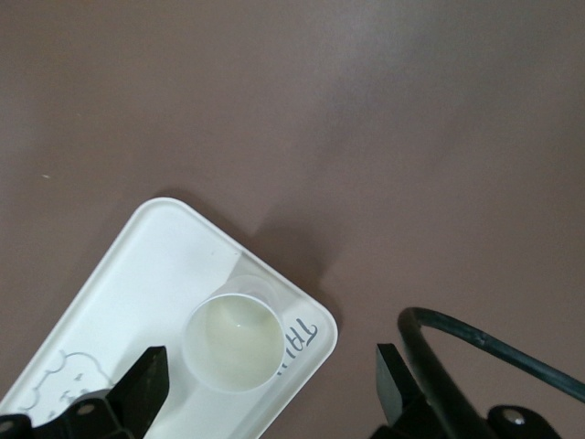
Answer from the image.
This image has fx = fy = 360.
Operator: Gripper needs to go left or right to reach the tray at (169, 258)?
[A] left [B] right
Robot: A
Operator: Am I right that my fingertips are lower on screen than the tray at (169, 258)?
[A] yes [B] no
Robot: A
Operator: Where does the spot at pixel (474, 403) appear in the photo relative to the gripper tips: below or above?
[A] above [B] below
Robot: B
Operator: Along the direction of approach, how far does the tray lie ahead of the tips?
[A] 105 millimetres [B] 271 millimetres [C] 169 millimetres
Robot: C
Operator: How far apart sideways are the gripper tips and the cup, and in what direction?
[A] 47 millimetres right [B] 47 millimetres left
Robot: B
